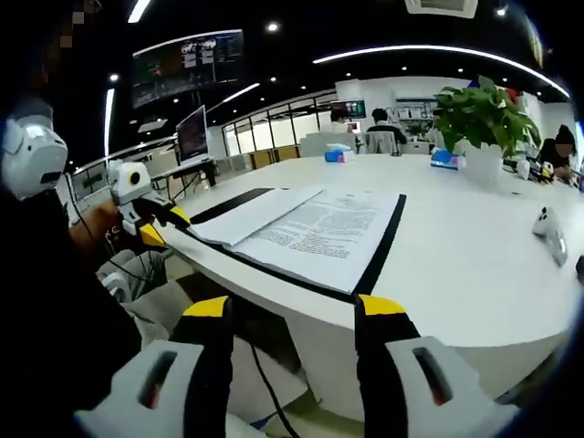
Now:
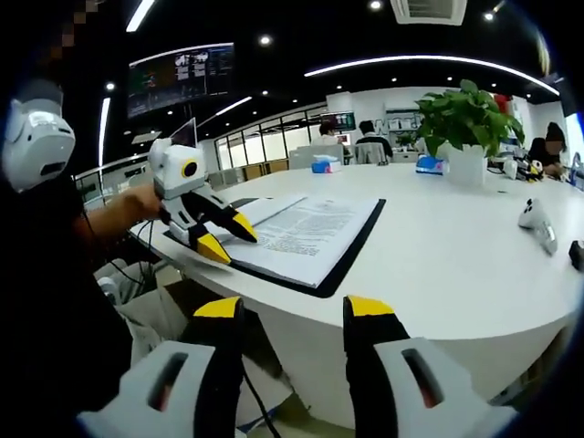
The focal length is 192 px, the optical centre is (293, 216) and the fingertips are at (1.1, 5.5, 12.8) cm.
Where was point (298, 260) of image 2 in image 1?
[329, 263]
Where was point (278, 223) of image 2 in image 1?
[300, 218]
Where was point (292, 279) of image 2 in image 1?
[324, 285]
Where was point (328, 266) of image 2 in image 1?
[360, 271]
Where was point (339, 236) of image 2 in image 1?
[367, 237]
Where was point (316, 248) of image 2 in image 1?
[345, 249]
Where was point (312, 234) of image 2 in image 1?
[338, 234]
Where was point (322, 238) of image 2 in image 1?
[349, 238]
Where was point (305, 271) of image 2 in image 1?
[338, 276]
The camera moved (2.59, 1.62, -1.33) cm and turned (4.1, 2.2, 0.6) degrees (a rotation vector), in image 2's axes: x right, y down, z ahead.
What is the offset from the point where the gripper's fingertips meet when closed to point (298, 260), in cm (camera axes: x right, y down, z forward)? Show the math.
Match in image 1: (329, 263)
Lens distortion: small
With the camera's turn undone = (329, 263) rotated by (-4.1, -2.2, -0.6) degrees = (323, 277)
Disparity in x = 323 - 298 = 25 px
Pixels from centre = 323 - 293 = 30 px
Depth = (focal length * move right - pixels from centre * move ahead) / disparity = (192 * 2.59 - 30 * (-1.33)) / 25 = (497.28 - (-39.9)) / 25 = 537.18 / 25 = 21.5 cm
Right of the camera: about 0.7 cm
Down from the camera: about 5.0 cm
Offset = (right, down, depth) - fingertips = (0.7, 5.0, 21.5) - (1.1, 5.5, 12.8) = (-0.4, -0.5, 8.7) cm
Would the fingertips close on that exact spot? no
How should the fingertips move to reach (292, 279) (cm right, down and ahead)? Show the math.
Match in image 1: (324, 285)
Lens distortion: too large to triangulate
Depth by eye: about 18.8 cm
Right of the camera: about -0.1 cm
Down from the camera: about 6.4 cm
Offset = (right, down, depth) - fingertips = (-0.1, 6.4, 18.8) - (1.1, 5.5, 12.8) = (-1.2, 0.9, 6.0) cm
Would the fingertips close on that exact spot? no
